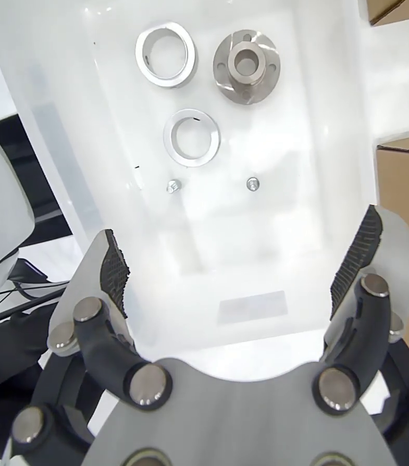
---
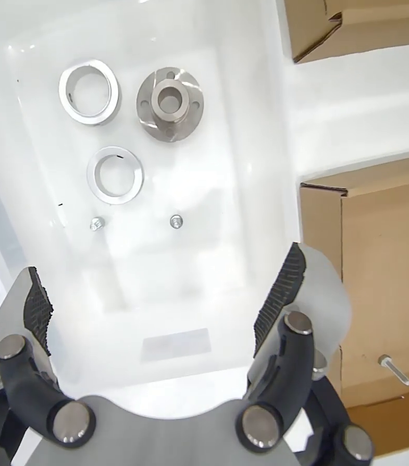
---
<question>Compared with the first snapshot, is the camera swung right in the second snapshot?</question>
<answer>yes</answer>
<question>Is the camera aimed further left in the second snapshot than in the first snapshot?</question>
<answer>no</answer>
